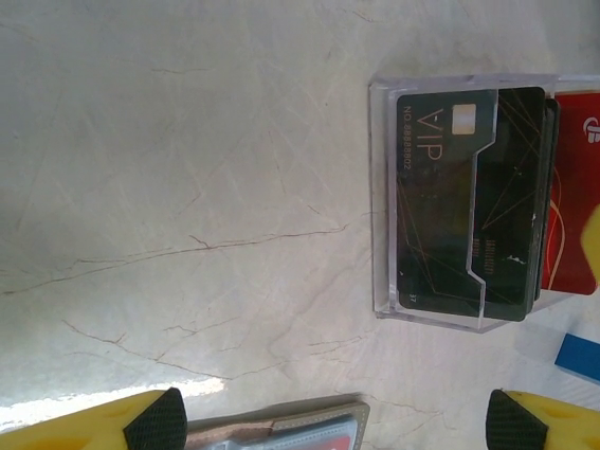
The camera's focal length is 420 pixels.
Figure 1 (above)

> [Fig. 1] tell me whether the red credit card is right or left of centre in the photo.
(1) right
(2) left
(1)
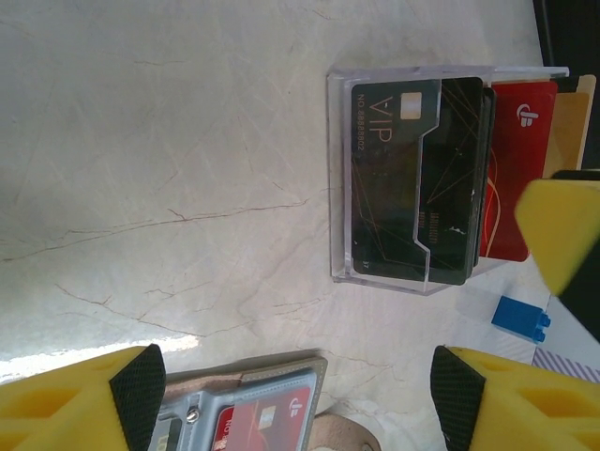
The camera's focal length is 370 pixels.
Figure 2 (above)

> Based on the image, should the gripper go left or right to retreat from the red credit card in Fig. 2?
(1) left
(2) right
(1)
